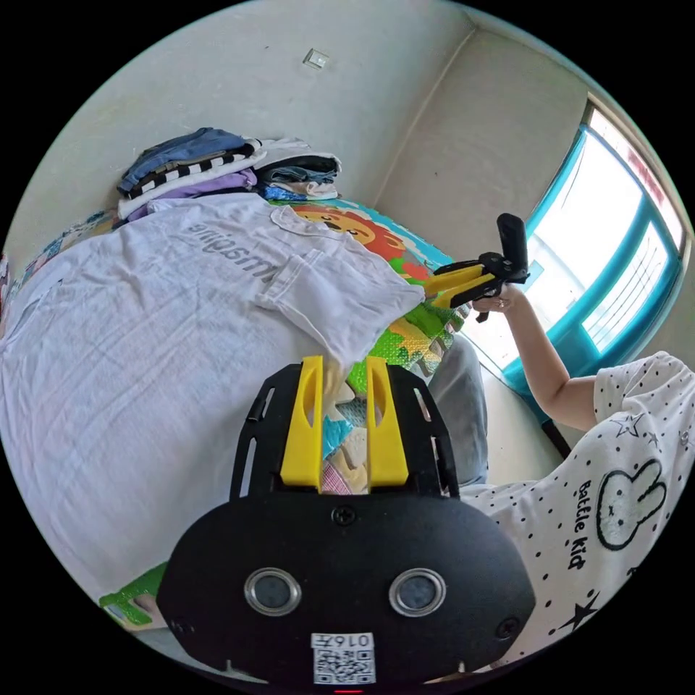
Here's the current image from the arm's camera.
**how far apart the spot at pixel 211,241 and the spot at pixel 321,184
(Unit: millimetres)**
518

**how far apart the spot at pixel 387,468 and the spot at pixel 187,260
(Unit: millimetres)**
339

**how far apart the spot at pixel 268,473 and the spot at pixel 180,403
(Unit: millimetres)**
129

